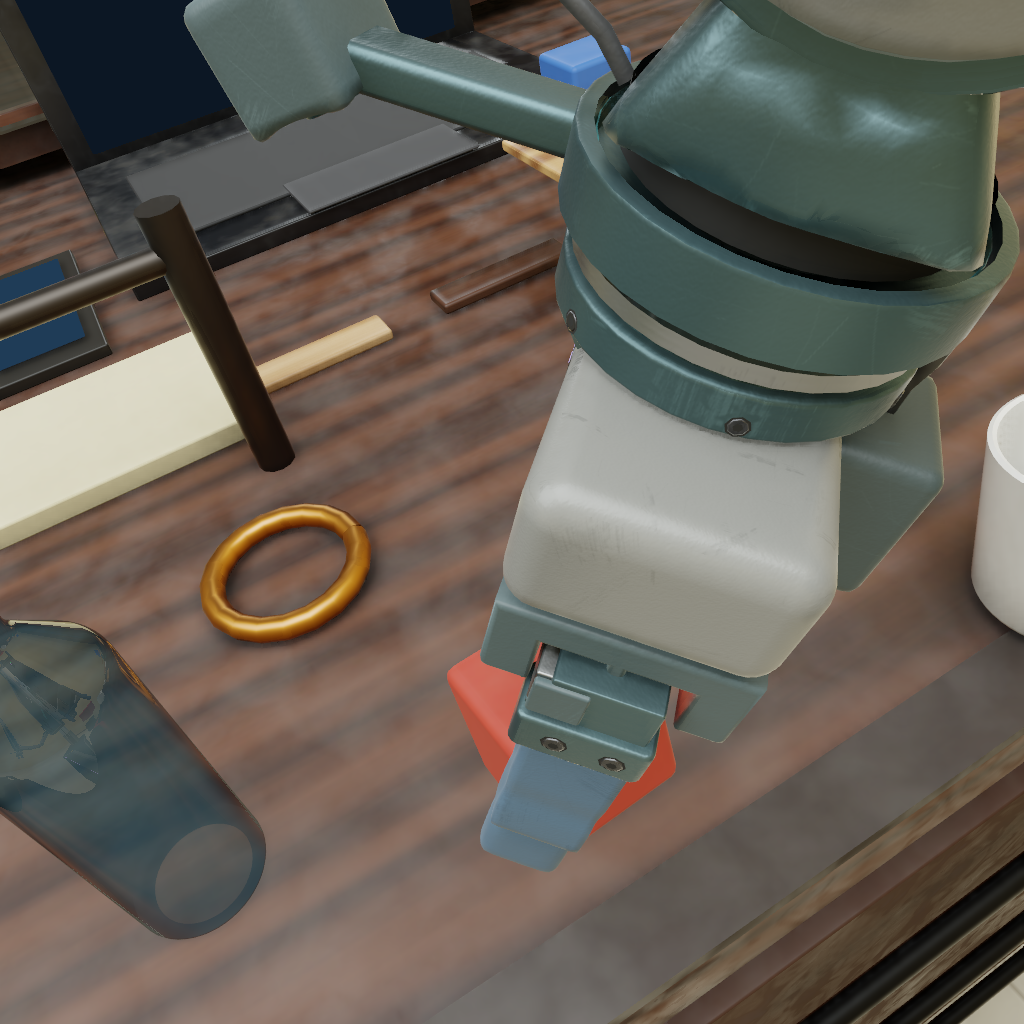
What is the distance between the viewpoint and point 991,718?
408 millimetres

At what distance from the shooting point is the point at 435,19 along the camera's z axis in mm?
1196

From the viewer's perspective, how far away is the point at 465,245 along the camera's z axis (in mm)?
828

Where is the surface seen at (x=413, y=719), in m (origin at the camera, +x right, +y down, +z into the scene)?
(-0.053, 0.112, 0.466)

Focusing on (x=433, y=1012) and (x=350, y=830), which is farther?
(x=350, y=830)

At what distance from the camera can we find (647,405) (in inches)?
5.35

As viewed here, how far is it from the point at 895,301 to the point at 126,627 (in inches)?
21.10

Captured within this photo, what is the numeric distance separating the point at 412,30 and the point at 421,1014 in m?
1.207

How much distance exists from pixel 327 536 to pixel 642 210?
0.486m

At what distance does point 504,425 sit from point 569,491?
509 mm

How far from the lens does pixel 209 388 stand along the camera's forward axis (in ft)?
2.272

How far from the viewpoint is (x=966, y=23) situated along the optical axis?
84mm

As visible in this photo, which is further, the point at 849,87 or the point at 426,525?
the point at 426,525

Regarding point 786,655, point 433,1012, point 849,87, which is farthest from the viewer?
point 433,1012

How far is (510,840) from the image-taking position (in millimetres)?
206

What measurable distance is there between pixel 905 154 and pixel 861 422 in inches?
1.88

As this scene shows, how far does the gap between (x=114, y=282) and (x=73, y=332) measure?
0.338 meters

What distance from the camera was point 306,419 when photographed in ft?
2.207

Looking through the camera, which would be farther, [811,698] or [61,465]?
[61,465]

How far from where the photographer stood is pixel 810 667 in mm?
449

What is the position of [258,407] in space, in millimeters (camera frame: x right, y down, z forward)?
(-175, -72, 596)

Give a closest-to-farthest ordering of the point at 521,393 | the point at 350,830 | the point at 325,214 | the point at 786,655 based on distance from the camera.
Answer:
the point at 786,655, the point at 350,830, the point at 521,393, the point at 325,214

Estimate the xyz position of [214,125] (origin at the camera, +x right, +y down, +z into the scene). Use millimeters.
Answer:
(-389, -505, 1129)
